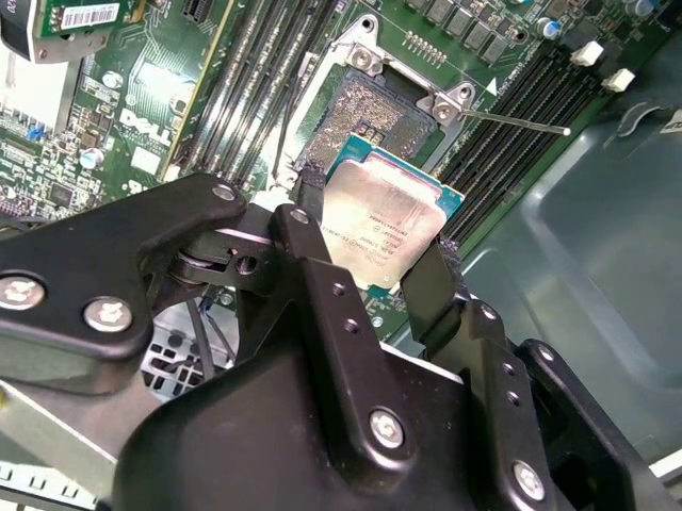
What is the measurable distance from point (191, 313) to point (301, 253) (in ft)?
0.581

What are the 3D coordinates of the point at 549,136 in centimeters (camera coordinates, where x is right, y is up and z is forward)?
(10.5, 5.8, 20.9)

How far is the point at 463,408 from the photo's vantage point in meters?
0.085

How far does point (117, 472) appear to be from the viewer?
0.052 meters

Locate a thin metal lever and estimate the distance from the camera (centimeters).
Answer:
[523,122], 15.9 centimeters

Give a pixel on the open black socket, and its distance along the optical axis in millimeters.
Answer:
[375, 116], 207 millimeters

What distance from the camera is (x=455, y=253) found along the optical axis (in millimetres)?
147

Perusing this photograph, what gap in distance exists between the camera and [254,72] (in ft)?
0.644

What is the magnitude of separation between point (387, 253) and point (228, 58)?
4.69 inches

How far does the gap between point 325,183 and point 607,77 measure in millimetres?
140

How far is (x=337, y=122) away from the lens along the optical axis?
20.9 cm

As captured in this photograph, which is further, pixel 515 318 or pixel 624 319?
pixel 515 318

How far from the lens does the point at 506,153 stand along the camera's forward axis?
214mm

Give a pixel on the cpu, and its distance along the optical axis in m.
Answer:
(384,221), 0.143 m

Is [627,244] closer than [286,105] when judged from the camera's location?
Yes

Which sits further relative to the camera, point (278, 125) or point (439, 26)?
point (278, 125)

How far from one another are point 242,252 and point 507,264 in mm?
164

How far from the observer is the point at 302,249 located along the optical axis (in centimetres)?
9.8

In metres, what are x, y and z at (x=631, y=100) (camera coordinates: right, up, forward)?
(0.136, 0.071, 0.194)

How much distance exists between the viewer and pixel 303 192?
12.9cm
